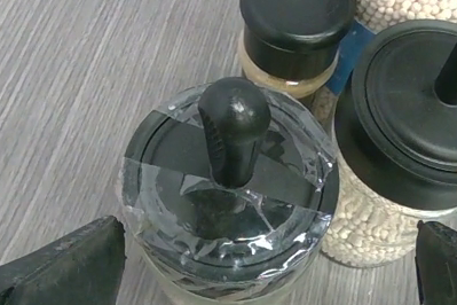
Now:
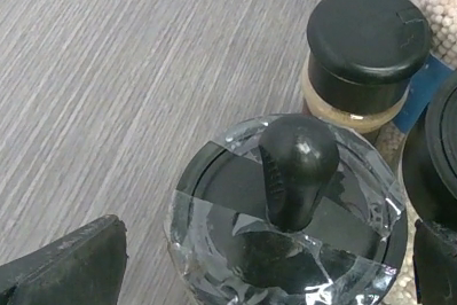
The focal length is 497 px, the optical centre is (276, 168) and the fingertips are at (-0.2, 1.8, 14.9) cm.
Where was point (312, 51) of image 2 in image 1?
[246, 22]
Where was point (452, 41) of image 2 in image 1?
[375, 8]
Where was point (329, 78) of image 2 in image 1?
[264, 47]
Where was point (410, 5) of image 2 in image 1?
out of view
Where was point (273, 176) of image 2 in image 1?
[213, 135]
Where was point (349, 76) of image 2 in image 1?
[282, 44]
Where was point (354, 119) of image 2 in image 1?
[289, 85]
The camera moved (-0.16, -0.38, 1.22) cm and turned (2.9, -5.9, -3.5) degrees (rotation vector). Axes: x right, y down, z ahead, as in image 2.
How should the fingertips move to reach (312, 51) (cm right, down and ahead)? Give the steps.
Match in image 1: (246, 22)
Lens distortion: small
Without the rotation = (246, 22) rotated by (-2.9, 5.9, 3.5) degrees = (305, 49)
Disparity in x = 305 - 312 = -7 px, too small to triangulate
Depth by eye: about 16.3 cm
Right of the camera = (x - centre x) * depth / focal length = (312 - 276) * 16.3 / 497 = 1.2 cm
Down from the camera = (y - centre y) * depth / focal length = (51 - 168) * 16.3 / 497 = -3.8 cm
From the fingertips = (right, down, depth) - fingertips = (1.2, -3.8, 16.3) - (-0.2, 1.8, 14.9) = (1.4, -5.6, 1.4) cm
Between the fingers? no
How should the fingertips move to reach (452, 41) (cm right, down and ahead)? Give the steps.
Match in image 1: (375, 8)
Lens distortion: small, but the parallax is too slight for a reliable depth
Depth by eye: about 16.5 cm
Right of the camera = (x - centre x) * depth / focal length = (452 - 276) * 16.5 / 497 = 5.8 cm
Down from the camera = (y - centre y) * depth / focal length = (41 - 168) * 16.5 / 497 = -4.2 cm
From the fingertips = (right, down, depth) - fingertips = (5.8, -4.2, 16.5) - (-0.2, 1.8, 14.9) = (6.0, -6.0, 1.6) cm
Between the fingers? no
